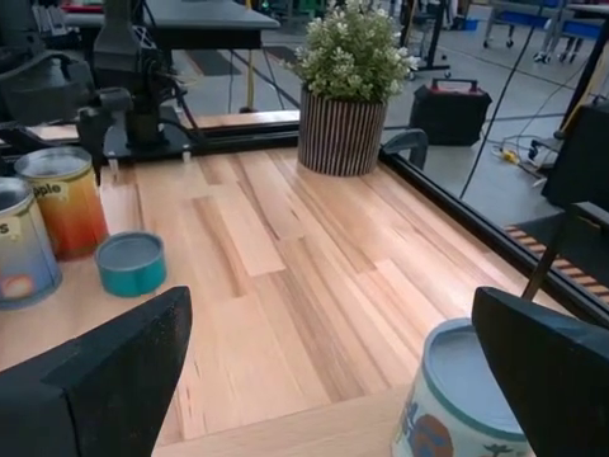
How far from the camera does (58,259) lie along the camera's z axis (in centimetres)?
42.5

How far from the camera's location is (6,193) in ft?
1.134

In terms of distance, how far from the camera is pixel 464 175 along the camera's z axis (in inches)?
105.01

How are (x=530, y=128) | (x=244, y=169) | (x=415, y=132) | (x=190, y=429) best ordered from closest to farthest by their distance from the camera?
(x=190, y=429), (x=244, y=169), (x=415, y=132), (x=530, y=128)

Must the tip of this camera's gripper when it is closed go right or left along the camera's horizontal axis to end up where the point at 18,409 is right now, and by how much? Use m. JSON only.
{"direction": "left", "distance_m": 0.045}

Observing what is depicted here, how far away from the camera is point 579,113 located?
2.191 m

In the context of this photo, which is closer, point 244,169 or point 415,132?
point 244,169

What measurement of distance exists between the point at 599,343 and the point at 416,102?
3049mm

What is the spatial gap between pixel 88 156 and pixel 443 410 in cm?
39.4

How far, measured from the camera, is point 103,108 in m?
0.419

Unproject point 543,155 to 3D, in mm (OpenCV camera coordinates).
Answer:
(1702, -518, 2930)

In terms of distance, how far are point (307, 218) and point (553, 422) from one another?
18.10 inches

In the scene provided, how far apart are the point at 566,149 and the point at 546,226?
18.18 inches

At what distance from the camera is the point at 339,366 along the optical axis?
34.4cm

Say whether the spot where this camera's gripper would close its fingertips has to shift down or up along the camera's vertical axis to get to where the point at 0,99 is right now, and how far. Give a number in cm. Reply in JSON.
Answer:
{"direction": "up", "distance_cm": 13.3}

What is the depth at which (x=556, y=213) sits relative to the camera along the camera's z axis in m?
2.335

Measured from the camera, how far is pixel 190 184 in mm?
584

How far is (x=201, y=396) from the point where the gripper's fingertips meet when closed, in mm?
245

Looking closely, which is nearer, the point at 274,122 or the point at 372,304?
the point at 372,304

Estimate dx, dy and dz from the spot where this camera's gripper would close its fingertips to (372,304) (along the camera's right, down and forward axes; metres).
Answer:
(0.058, 0.056, 0.302)

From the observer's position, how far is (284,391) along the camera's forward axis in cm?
32.0

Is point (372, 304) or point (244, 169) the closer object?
point (372, 304)

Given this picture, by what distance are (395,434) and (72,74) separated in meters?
0.399

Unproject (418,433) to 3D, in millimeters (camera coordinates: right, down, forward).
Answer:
(58, 105, 208)

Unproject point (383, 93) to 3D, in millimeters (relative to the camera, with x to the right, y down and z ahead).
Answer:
(110, -187, 572)

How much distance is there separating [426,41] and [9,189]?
17.505 ft

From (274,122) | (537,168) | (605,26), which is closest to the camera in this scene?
(274,122)
